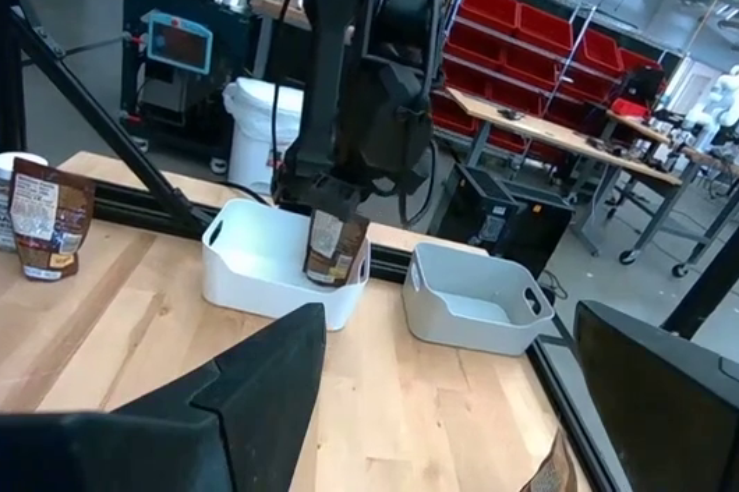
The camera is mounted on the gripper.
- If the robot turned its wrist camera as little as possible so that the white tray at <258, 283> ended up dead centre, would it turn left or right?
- Left.
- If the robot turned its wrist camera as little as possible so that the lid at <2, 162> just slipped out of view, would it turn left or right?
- Right.
